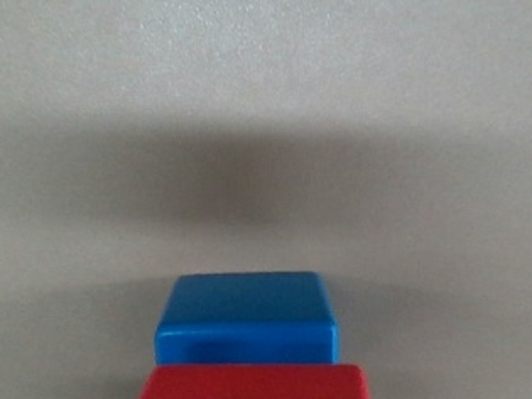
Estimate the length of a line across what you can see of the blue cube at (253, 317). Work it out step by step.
Physical size ~ 4.8 cm
Opposite edges: (160, 319), (334, 317)
Size in the image = sqrt((334 - 160)**2 + (319 - 317)**2) = 174 px
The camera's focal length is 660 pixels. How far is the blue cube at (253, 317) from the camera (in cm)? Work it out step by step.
Distance = focal length * physical size / size in the image = 660 * 4.8 / 174 = 18.2 cm
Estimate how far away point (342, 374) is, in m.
0.150
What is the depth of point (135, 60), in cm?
19.9
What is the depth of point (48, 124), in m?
0.202
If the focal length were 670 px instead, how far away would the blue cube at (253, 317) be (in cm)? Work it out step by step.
Distance = focal length * physical size / size in the image = 670 * 4.8 / 174 = 18.5 cm
